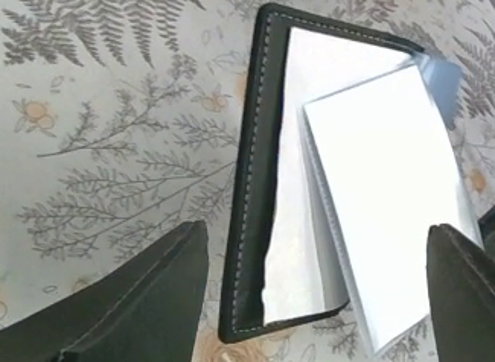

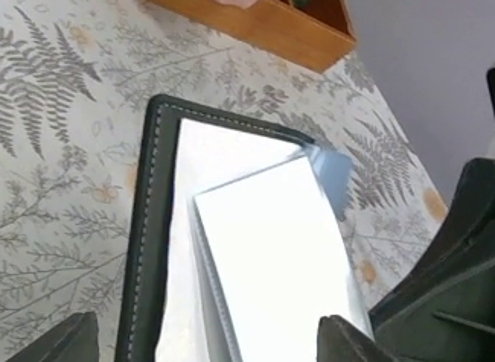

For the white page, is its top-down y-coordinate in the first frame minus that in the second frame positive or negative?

negative

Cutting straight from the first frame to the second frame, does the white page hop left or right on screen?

left

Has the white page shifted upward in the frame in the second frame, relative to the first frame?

no

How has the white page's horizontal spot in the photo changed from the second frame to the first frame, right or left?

right

